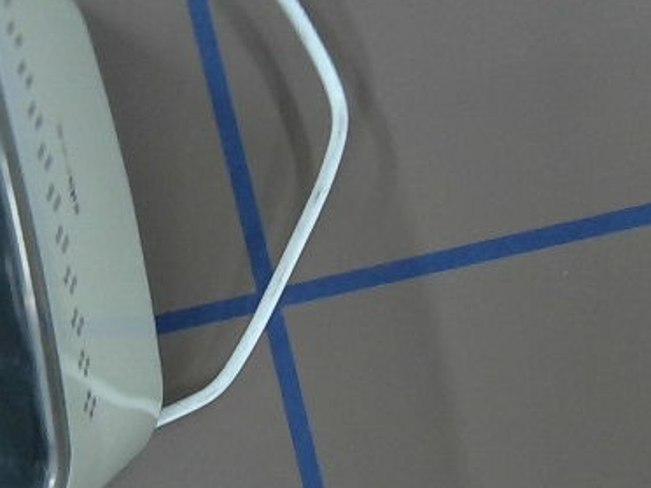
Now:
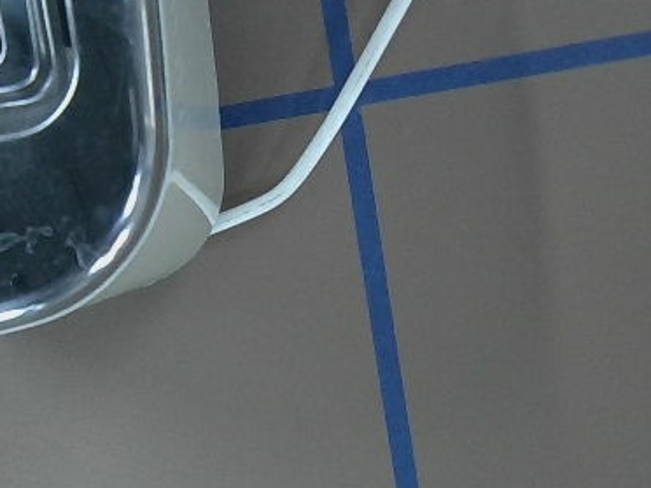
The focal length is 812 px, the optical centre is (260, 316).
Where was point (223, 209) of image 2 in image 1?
[164, 404]
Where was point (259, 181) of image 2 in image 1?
[197, 376]
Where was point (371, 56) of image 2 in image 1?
[285, 269]
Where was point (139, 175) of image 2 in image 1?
[44, 481]
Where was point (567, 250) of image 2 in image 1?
[472, 424]
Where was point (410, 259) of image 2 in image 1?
[333, 438]
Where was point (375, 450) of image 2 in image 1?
out of view
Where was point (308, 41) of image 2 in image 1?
[232, 255]
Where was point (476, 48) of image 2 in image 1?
[377, 253]
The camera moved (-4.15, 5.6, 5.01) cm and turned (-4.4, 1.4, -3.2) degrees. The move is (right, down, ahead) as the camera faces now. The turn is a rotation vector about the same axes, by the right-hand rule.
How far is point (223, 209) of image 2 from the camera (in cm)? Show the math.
Same point in image 1: (164, 404)
Lens distortion: small
Without the rotation = (164, 404) rotated by (4.4, -1.4, 3.2) degrees = (141, 335)
Disparity in y = 335 − 209 = 126 px
Pixels from centre = 335 − 316 = 19 px
Depth = (focal length × move down − pixels from centre × move ahead) / disparity = (812 × 5.6 − 19 × 5.01) / 126 = (4547.2 − 95.19) / 126 = 4452.01 / 126 = 35.3 cm
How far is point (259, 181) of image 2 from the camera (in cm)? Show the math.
Same point in image 1: (197, 376)
Lens distortion: small
Without the rotation = (197, 376) rotated by (4.4, -1.4, 3.2) degrees = (176, 309)
Disparity in y = 309 − 181 = 128 px
Pixels from centre = 309 − 316 = -7 px
Depth = (focal length × move down − pixels from centre × move ahead) / disparity = (812 × 5.6 − (-7) × 5.01) / 128 = (4547.2 − (-35.07)) / 128 = 4582.27 / 128 = 35.8 cm
